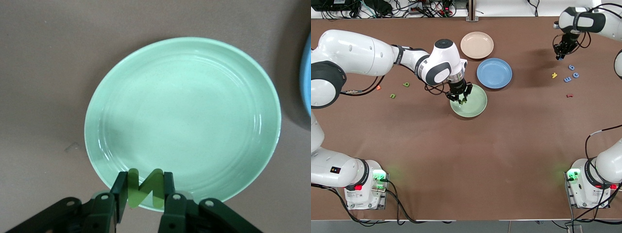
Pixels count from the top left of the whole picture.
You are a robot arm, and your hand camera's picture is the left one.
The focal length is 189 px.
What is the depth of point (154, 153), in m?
0.22
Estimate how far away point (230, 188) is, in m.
0.22
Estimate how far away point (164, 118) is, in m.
0.21
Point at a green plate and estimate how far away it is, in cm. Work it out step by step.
Position in the image: (194, 112)
Opposite edges: (90, 101), (279, 133)
Apparent size = √((279 − 90)² + (133 − 101)²) = 192 px
Actual size ≈ 18.9 cm
Depth = focal length × actual size / apparent size = 189 × 18.9 / 192 = 18.6 cm
